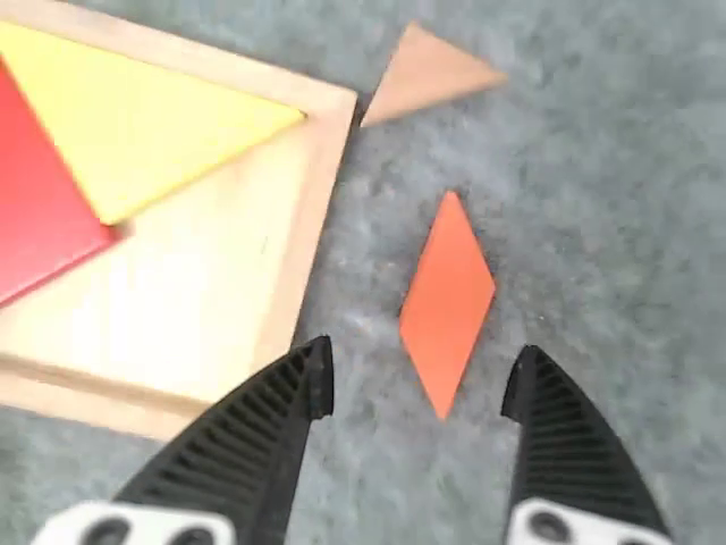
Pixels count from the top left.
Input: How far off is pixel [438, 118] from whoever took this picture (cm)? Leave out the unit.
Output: 16.8
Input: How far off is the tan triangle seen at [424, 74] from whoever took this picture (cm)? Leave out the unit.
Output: 15.8
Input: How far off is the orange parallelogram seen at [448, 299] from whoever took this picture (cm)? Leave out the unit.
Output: 16.8
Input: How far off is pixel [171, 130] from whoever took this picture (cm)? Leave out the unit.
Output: 15.9
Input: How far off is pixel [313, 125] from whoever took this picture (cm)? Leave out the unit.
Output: 15.9
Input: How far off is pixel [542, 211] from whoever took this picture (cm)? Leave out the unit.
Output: 17.3
